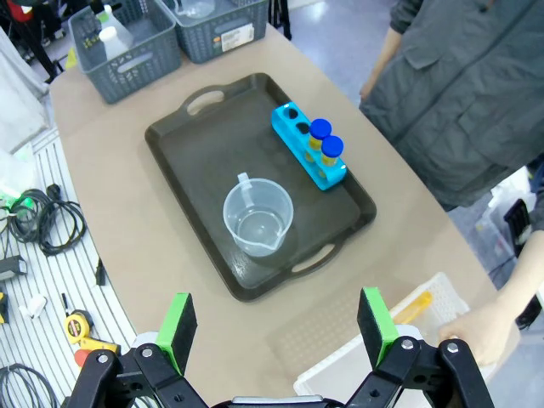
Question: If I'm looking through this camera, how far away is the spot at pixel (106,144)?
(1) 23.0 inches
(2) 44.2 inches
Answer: (1)

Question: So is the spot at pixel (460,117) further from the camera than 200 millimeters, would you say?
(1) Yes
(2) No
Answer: (1)

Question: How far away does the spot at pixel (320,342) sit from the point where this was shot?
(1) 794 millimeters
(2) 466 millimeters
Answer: (2)

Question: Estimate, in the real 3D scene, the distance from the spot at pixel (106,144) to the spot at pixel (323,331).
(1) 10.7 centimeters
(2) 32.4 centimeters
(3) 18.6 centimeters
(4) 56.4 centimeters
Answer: (4)

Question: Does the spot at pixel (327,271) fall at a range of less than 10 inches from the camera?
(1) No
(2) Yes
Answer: (1)

